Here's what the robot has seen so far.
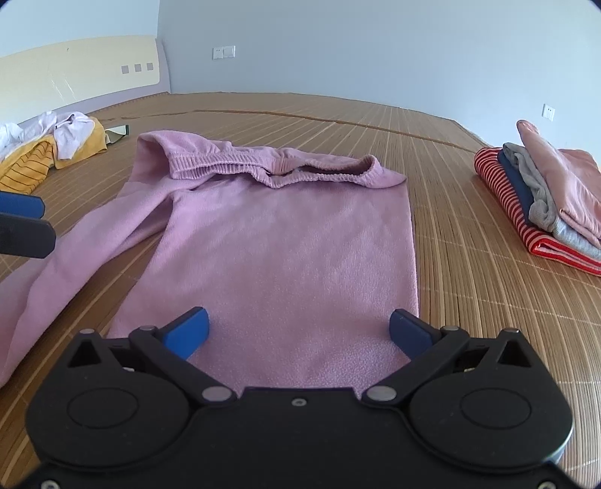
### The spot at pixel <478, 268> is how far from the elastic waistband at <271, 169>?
229 mm

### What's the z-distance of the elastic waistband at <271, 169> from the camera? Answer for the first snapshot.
297 mm

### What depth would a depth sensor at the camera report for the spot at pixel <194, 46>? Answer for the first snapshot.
1437 mm

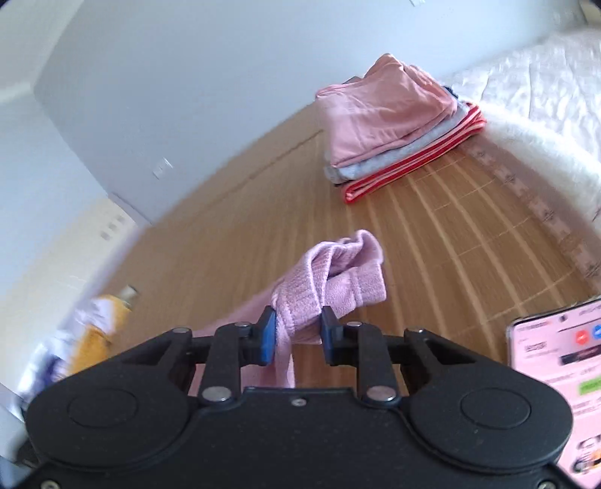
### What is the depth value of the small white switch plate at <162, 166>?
1813 mm

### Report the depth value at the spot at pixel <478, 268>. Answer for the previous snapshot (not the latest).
193 mm

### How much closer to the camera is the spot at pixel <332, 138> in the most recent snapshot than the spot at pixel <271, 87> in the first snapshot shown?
1172 mm

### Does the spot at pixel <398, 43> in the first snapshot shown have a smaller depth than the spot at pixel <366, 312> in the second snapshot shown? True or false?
false

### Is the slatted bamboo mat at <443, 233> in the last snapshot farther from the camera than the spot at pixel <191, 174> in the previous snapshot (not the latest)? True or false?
false

